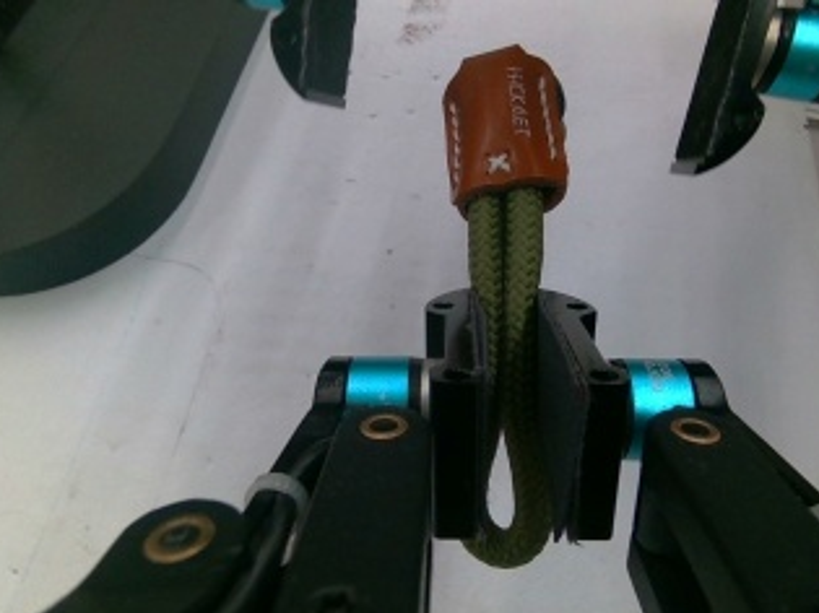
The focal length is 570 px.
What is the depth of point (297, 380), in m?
0.23
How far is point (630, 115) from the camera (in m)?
0.29
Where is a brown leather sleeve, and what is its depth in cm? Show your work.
Pixel: (500, 100)
Endpoints: (448, 133), (562, 124)
Apparent size = √((562 − 448)² + (133 − 124)²) = 114 px
Actual size ≈ 2.0 cm
Depth = focal length × actual size / apparent size = 570 × 2.0 / 114 = 10.0 cm
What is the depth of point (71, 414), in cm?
21.8
